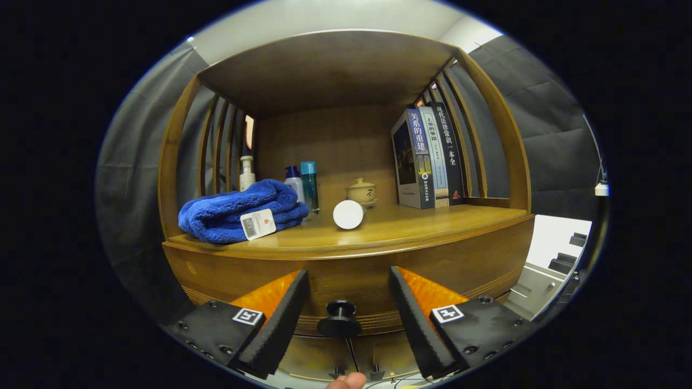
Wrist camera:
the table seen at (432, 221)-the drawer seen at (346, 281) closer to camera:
drawer
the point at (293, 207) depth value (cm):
27.0
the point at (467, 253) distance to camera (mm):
158
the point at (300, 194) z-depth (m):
0.424
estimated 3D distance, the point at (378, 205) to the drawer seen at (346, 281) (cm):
37.0
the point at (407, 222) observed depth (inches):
9.4
